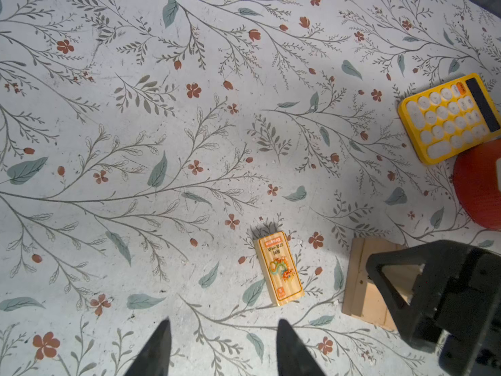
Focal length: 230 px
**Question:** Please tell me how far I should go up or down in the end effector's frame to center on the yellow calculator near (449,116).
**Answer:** 5.0 centimetres up

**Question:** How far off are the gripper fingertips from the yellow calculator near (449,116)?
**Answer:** 39.0 centimetres

